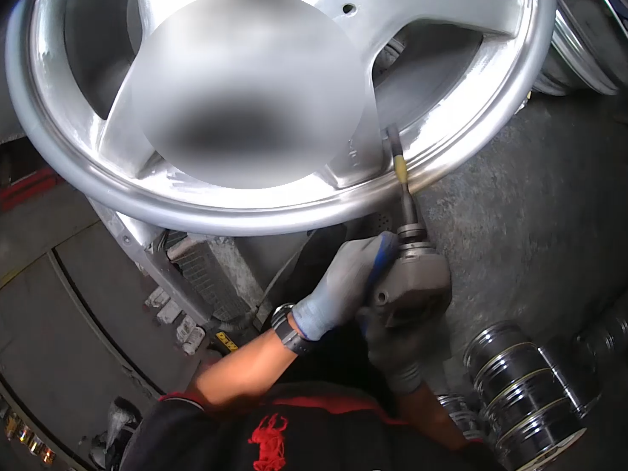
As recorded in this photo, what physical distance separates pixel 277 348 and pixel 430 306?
178 millimetres

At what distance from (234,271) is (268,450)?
3.749 feet

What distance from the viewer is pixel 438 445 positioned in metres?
0.23

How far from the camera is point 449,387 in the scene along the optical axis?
136.3 centimetres

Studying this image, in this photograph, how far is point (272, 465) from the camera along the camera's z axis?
15.5 centimetres

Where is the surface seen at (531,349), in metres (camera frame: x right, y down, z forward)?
(1.272, 0.661, 1.021)

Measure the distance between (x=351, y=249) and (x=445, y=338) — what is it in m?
1.32

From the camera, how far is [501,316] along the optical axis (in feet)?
3.85

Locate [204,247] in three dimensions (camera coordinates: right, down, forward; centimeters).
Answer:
(-55.7, 5.7, 123.8)

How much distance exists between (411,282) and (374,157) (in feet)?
0.43

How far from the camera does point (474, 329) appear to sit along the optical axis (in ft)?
4.05

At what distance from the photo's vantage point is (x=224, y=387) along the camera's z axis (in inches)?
10.33

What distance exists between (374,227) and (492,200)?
1.929 feet

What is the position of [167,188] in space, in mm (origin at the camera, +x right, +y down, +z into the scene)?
(-158, -52, 246)

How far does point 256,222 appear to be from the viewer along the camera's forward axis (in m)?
0.28

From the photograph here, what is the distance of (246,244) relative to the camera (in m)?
1.21

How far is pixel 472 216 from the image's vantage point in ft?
3.42
